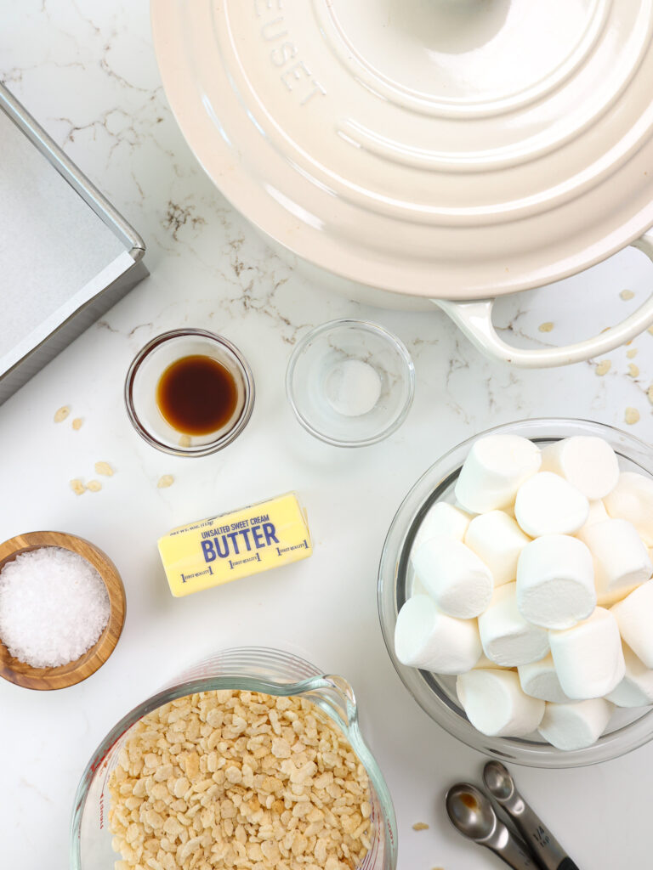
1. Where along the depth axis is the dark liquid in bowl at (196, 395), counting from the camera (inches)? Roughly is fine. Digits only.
23
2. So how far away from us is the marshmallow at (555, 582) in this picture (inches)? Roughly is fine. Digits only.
17
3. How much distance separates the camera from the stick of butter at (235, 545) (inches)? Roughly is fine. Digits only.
21
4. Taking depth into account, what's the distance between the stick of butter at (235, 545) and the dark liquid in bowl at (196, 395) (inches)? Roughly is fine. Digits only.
4
